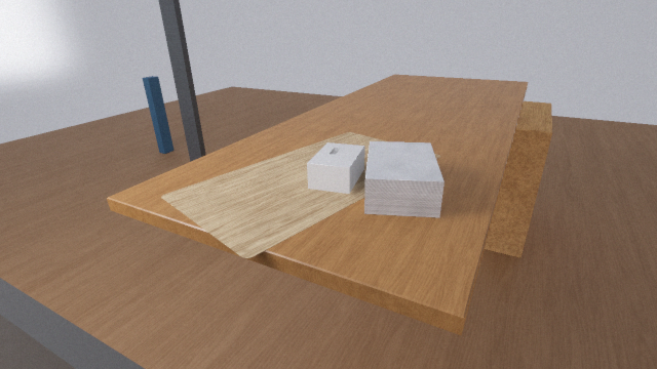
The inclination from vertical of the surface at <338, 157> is 84°.
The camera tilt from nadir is 65°.
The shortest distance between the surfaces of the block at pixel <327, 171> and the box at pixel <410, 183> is 0.4 inches.
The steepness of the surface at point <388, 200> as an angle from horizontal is 90°.
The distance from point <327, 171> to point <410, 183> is 6.4 inches.
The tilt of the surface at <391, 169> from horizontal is 0°.
